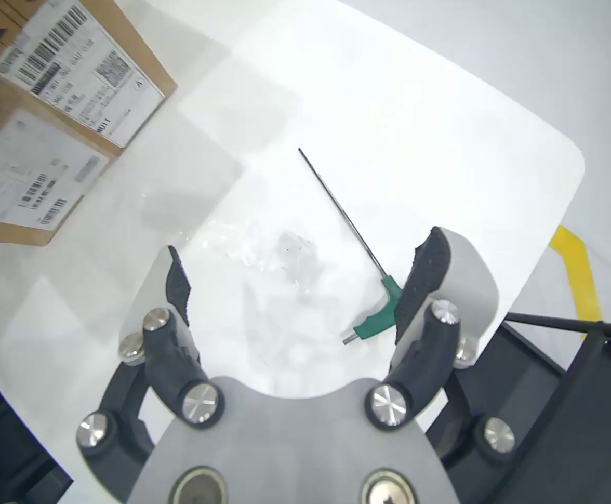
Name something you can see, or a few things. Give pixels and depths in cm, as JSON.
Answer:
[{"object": "green-handled hex key", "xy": [380, 321], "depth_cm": 21.9}]

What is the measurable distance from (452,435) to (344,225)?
0.611 feet

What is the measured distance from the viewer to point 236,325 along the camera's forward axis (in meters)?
0.24

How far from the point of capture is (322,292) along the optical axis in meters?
0.24

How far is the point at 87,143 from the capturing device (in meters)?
0.22

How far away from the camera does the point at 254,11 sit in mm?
262

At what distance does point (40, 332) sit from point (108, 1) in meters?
0.33

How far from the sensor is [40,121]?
175 millimetres

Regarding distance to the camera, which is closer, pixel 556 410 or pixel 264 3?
pixel 264 3

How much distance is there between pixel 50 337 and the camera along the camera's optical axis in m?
0.25

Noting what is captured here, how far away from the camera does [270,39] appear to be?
25.8 centimetres

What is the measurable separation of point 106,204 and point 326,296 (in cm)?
25.4

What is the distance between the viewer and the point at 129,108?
23.1 cm

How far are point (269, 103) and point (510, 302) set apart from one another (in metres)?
0.31

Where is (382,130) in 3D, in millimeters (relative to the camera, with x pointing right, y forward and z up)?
(77, 243, 124)

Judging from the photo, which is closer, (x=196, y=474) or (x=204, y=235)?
(x=196, y=474)

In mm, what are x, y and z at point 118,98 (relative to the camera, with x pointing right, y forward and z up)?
(-181, 216, 147)
